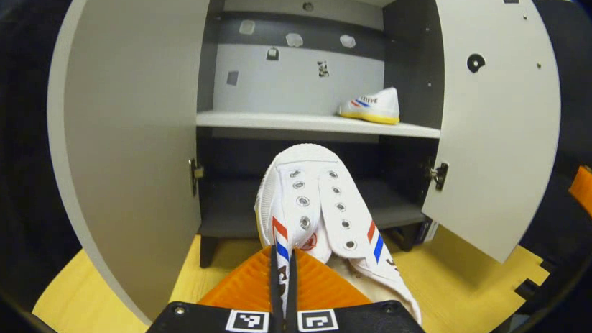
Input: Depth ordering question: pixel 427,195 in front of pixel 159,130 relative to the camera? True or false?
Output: False
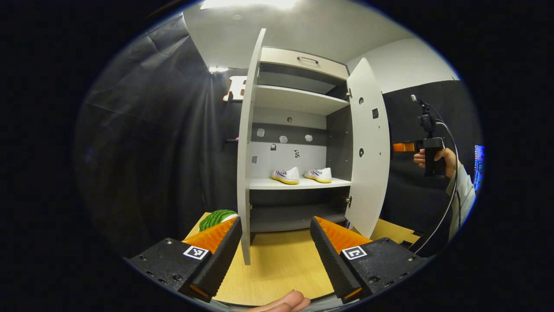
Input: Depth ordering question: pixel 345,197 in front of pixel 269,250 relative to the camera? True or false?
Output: False
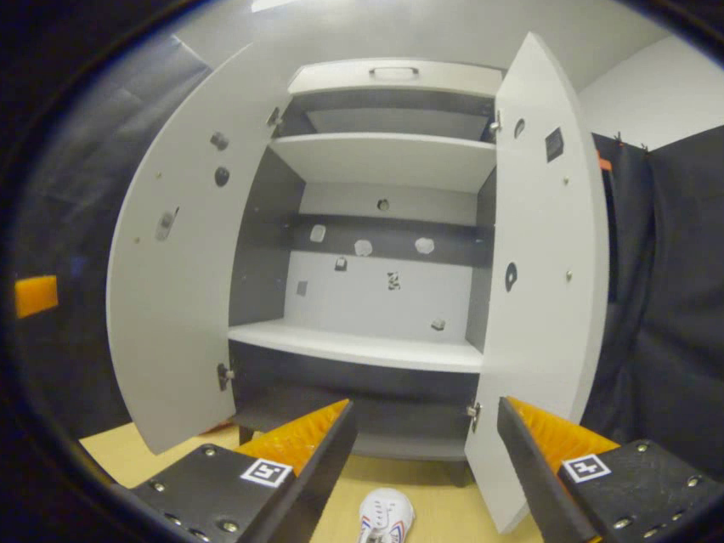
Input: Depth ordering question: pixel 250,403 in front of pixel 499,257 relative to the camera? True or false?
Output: False
